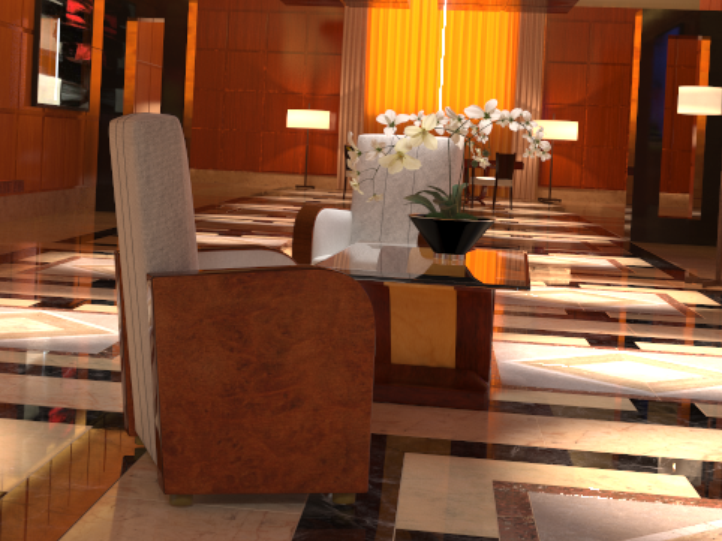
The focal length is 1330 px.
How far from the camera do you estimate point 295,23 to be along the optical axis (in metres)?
26.1

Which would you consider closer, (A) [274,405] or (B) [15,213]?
(A) [274,405]

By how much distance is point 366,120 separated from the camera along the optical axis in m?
26.1

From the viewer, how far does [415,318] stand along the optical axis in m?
4.77

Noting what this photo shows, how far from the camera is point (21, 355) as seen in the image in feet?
17.2

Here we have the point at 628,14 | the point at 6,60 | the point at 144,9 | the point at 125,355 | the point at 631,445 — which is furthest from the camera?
the point at 628,14

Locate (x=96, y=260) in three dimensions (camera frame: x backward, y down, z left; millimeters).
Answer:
(-9313, -70, 1874)

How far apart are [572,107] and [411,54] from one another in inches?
128

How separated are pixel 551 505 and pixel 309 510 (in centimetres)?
65

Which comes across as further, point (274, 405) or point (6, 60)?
point (6, 60)

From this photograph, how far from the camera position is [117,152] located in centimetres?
353

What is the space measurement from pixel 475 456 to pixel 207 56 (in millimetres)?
22989

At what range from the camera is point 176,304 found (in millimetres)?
3177

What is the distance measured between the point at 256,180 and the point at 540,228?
36.6 feet

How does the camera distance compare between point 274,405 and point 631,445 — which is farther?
point 631,445

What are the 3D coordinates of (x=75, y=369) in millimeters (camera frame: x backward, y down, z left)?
(-5030, 379, 1089)

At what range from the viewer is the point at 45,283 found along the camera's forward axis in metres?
7.71

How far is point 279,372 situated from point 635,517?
99 centimetres

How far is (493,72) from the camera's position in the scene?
25859 mm

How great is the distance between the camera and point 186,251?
328cm

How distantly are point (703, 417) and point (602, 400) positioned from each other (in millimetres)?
369

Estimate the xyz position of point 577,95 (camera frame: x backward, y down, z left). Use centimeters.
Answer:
(-2589, -338, -414)

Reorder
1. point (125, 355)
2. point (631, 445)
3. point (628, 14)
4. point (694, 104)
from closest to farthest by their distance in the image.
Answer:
point (125, 355) → point (631, 445) → point (694, 104) → point (628, 14)
